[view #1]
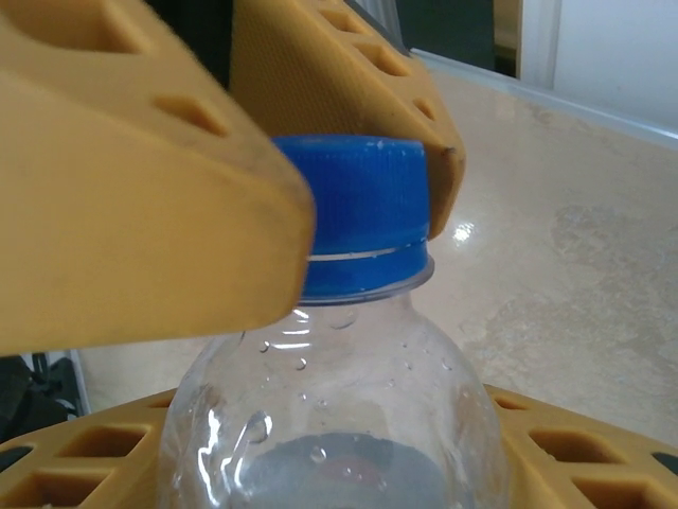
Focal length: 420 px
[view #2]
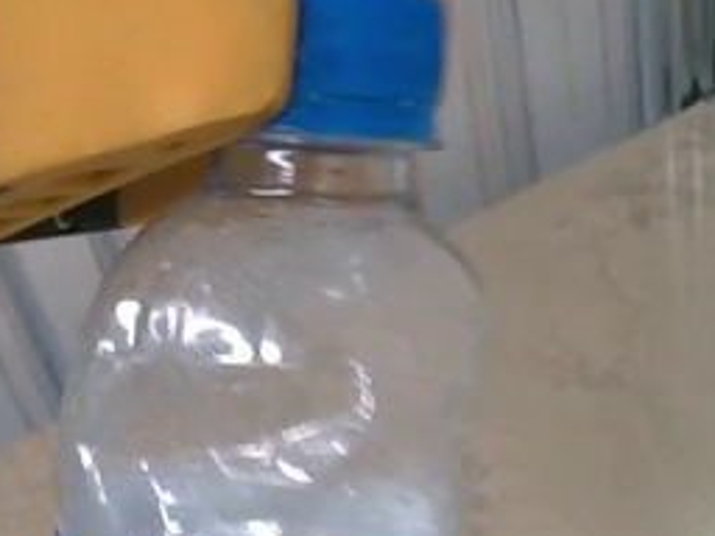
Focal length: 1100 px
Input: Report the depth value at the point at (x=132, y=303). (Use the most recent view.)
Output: Depth: 13.1 cm.
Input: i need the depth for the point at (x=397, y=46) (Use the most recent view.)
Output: Somewhere near 13.2 cm.
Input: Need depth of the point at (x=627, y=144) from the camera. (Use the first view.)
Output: Estimated at 49.5 cm.
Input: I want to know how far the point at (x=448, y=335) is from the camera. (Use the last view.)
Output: 13.2 cm, roughly.
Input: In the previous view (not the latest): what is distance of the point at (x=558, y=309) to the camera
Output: I'd say 39.8 cm.
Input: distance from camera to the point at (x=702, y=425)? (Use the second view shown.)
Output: Roughly 61.1 cm.
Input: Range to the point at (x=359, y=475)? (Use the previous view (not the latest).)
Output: 6.0 cm or so.
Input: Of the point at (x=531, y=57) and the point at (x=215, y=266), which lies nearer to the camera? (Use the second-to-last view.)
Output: The point at (x=215, y=266).
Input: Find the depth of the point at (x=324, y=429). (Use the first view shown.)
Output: I'd say 6.2 cm.
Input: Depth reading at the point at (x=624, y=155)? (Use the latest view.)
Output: Maybe 85.4 cm.
